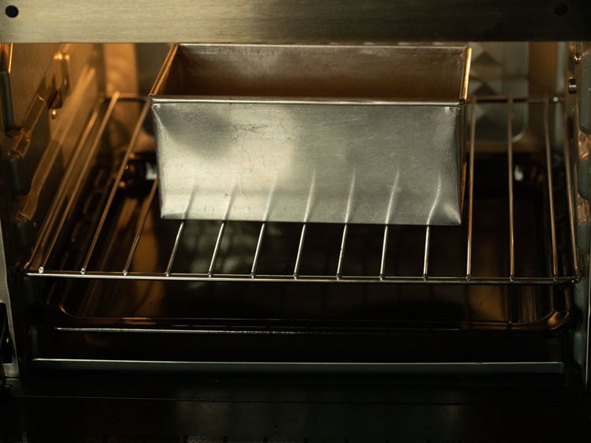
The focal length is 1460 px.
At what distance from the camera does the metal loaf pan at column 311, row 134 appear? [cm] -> around 95.1 centimetres
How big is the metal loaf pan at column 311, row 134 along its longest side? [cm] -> around 20.5 centimetres
